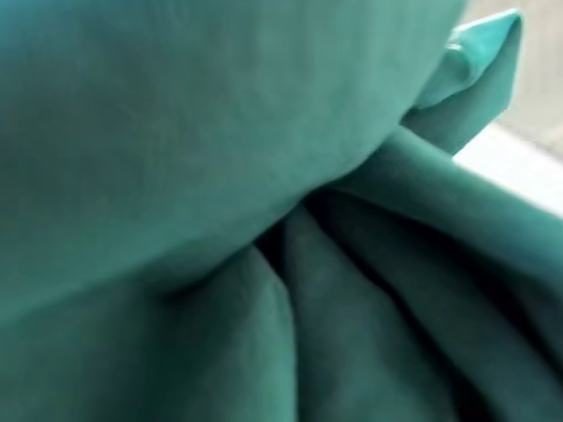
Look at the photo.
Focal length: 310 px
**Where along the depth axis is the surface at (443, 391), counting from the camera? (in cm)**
Approximately 6.6 cm.

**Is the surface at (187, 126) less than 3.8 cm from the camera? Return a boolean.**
false

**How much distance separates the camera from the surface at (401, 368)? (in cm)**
Roughly 7.0 cm from the viewpoint.

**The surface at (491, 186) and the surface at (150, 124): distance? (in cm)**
About 7.4 cm apart.

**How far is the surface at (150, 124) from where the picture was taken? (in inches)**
It's roughly 2.4 in from the lens.

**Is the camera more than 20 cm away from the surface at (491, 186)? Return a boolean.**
false

